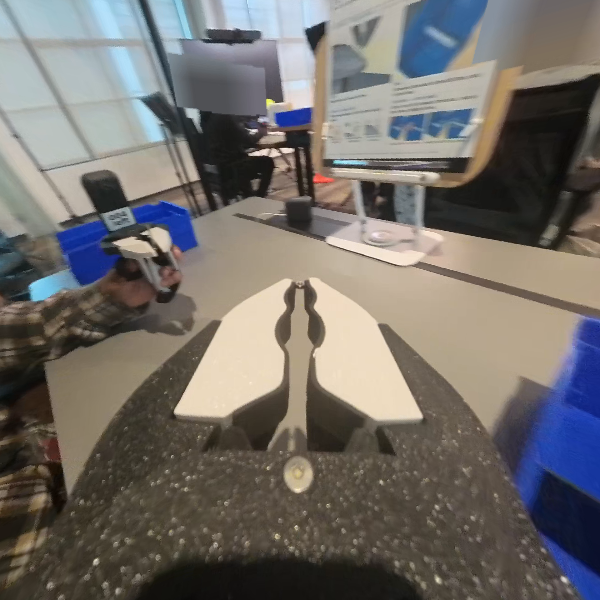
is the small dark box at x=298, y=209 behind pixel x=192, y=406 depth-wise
yes
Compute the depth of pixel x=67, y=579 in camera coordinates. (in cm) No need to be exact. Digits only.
4
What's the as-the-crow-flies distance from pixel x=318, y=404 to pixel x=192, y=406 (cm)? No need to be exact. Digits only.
3
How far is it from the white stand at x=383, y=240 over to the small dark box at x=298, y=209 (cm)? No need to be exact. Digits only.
29
